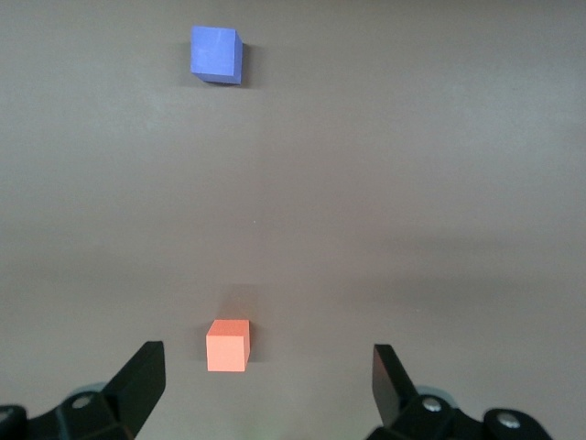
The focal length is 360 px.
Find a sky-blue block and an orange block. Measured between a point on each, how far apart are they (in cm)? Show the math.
Sky-blue block: pixel (216, 46), depth ≈ 47.5 cm
Orange block: pixel (229, 335), depth ≈ 57.0 cm
Offset across the image ≈ 41.9 cm
Depth offset = 57.0 - 47.5 = 9.5 cm
Total distance = sqrt(offset across the image^2 + depth offset^2) = sqrt(41.9^2 + 9.5^2) = 43.0 cm
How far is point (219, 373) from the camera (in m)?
0.638
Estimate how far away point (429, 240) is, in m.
0.587
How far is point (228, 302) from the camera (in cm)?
61.1
